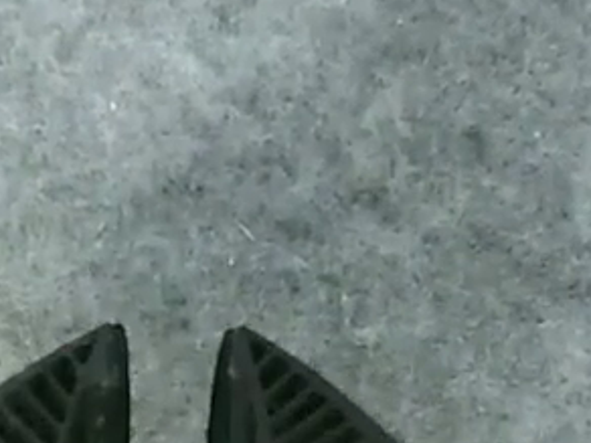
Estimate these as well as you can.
### what is distance of pixel column 152, row 373 to the camera
(Unit: centimetres)
I'd say 15.0 cm.

### I'm wondering how far pixel column 504, row 33 is from pixel column 583, row 96. (Unit: centimetres)
Just about 1.8 cm.

### camera to pixel column 571, row 158 distance pls
(Unit: centimetres)
The depth is 16.5 cm.

### the camera and pixel column 207, row 270 more than 30 cm apart? Write 1 for yes and 0 for no.
0

